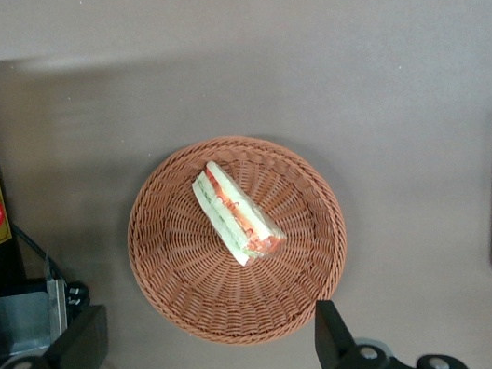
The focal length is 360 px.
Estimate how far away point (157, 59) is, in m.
0.497
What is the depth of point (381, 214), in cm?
52.8
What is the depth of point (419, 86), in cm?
49.9
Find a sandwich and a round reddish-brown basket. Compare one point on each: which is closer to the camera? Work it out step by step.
Sandwich: pixel (236, 212), depth: about 42.9 cm
Round reddish-brown basket: pixel (162, 278), depth: about 51.2 cm
Comparison: 42.9 < 51.2
Closer: sandwich
